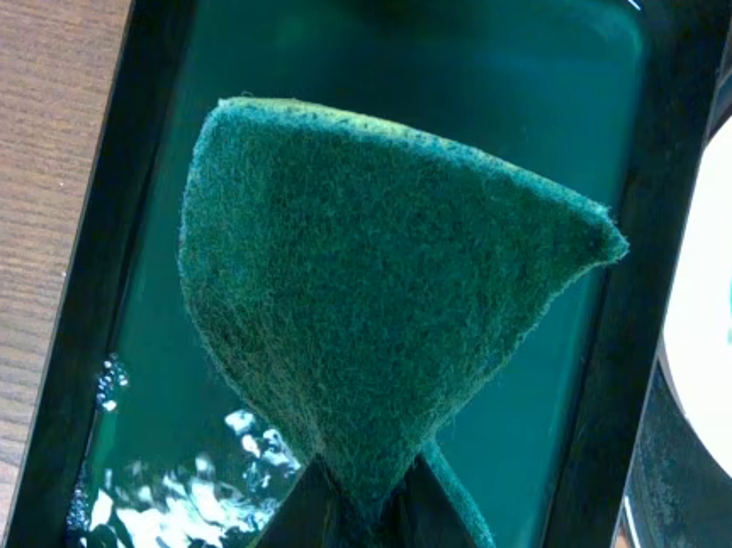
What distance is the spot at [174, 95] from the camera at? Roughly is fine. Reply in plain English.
It's about 199 mm away.
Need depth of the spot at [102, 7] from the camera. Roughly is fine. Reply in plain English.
Looks like 200 mm.
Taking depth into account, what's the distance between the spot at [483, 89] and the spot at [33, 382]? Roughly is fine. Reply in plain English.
Somewhere around 199 mm.
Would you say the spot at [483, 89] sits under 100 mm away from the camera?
No.
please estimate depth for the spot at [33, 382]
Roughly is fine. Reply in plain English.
196 mm.
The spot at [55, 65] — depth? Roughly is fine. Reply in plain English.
Close to 198 mm.
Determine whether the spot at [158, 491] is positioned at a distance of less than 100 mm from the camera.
No.
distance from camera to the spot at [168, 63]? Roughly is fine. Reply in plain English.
The camera is 194 mm from the spot at [168, 63].
